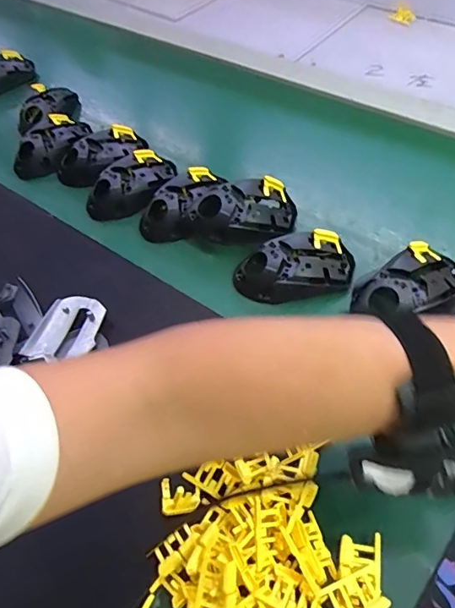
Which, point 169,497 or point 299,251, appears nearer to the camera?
point 169,497

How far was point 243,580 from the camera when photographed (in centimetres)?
30.5

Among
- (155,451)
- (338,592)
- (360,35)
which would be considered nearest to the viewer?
(155,451)

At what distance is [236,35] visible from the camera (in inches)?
40.76

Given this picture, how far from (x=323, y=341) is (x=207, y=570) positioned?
0.180 m

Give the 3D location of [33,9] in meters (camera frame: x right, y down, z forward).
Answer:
(-0.378, -0.571, 0.923)

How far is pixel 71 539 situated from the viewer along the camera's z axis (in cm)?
41.1

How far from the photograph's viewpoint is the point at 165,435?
228mm

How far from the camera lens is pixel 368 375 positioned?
23.8 cm

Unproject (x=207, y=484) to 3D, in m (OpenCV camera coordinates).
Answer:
(-0.015, 0.135, 0.352)

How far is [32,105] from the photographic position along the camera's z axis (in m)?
0.670

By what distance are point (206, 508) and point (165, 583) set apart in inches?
2.15

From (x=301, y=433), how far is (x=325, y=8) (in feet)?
3.989

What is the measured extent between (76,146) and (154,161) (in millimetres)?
100

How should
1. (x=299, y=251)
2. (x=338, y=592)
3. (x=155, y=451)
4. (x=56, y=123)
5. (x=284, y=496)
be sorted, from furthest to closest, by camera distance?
1. (x=56, y=123)
2. (x=299, y=251)
3. (x=284, y=496)
4. (x=338, y=592)
5. (x=155, y=451)

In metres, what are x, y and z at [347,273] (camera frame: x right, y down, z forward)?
(0.119, -0.030, 0.468)

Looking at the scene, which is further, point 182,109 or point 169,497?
point 182,109

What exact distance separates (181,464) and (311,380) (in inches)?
3.18

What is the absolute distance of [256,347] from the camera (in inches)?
9.20

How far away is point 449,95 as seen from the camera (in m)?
0.677

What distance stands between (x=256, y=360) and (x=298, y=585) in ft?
0.559

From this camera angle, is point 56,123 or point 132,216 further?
point 56,123

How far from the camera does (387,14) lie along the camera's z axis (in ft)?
2.617
